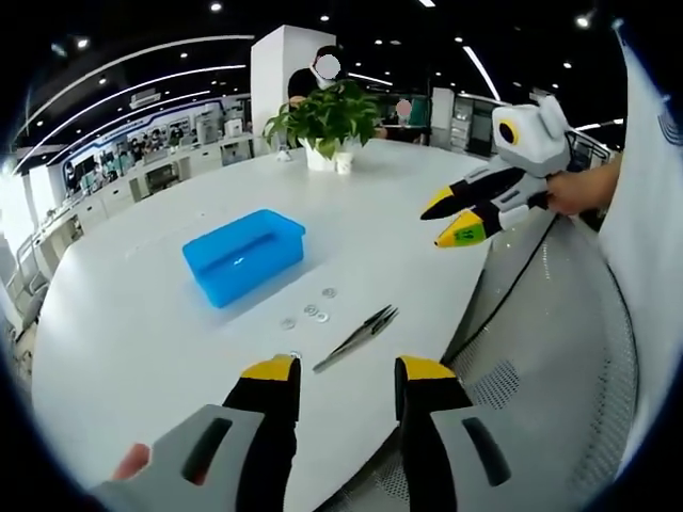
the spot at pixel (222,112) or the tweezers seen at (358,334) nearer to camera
The tweezers seen at (358,334)
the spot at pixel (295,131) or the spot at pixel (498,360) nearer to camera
The spot at pixel (498,360)
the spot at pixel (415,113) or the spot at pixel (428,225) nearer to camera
The spot at pixel (428,225)
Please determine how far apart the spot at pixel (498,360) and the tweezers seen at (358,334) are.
16.7 centimeters
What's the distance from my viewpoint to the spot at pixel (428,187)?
65.9 centimeters
